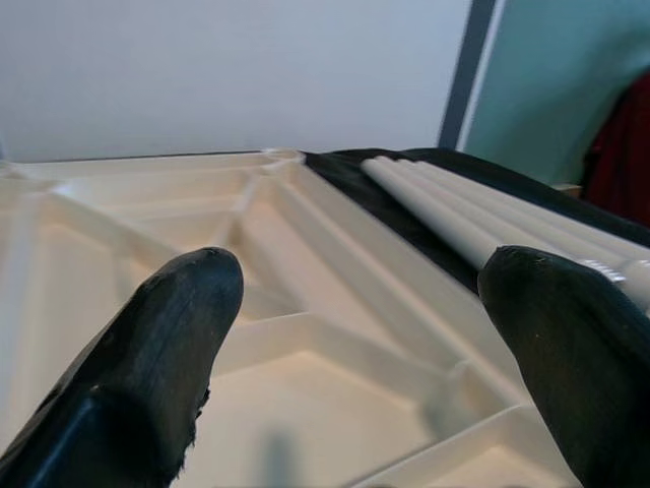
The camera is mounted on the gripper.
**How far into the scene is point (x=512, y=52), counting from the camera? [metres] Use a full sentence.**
From the viewpoint of this photo, point (x=512, y=52) is 0.921 metres away.

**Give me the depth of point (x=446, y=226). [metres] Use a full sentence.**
Along the camera's viewing axis, point (x=446, y=226) is 0.435 metres out.

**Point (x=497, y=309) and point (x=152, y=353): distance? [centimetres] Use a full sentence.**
The straight-line distance between point (x=497, y=309) and point (x=152, y=353) is 7.3 centimetres.

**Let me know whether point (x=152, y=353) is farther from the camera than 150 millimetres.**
No.

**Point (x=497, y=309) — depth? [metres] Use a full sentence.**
Looking through the camera, point (x=497, y=309) is about 0.095 metres away.

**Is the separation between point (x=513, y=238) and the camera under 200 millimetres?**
No.

